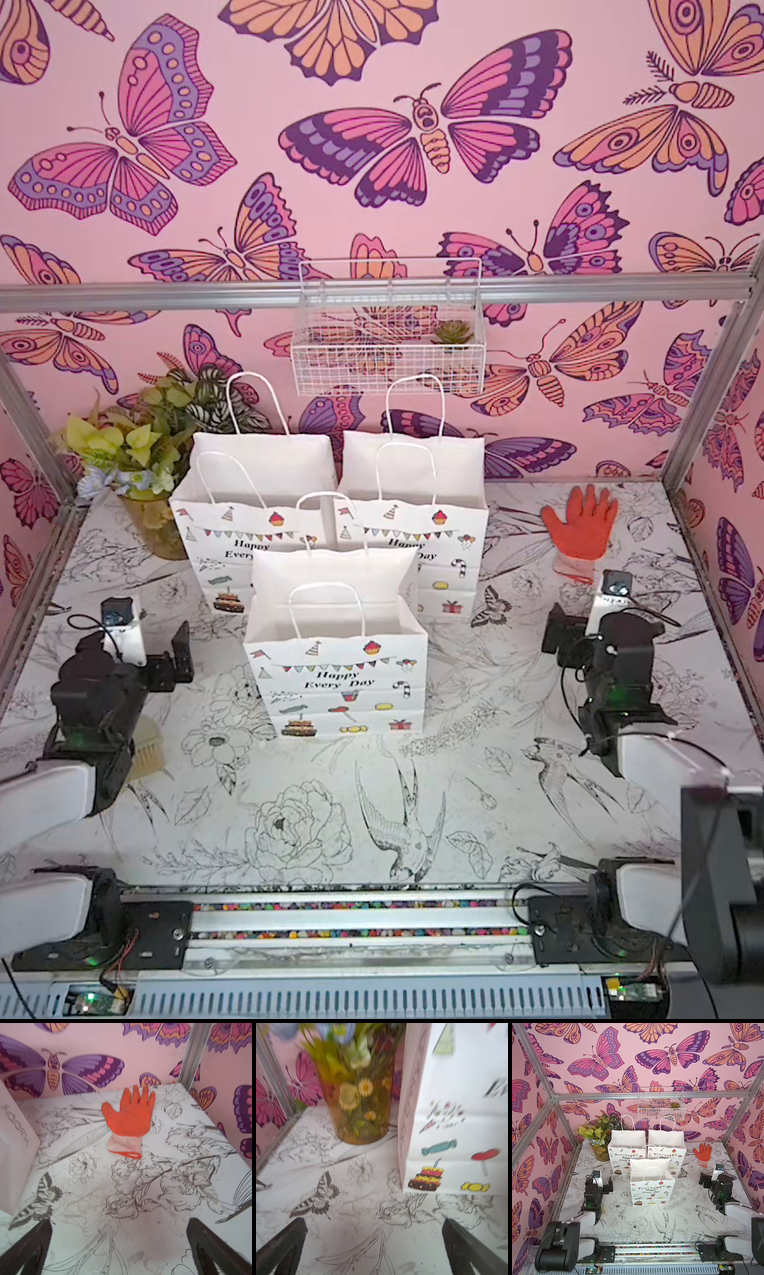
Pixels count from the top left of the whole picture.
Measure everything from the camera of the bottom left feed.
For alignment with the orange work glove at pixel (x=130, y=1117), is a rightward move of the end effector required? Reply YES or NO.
YES
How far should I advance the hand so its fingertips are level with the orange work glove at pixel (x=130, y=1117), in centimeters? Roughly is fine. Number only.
26
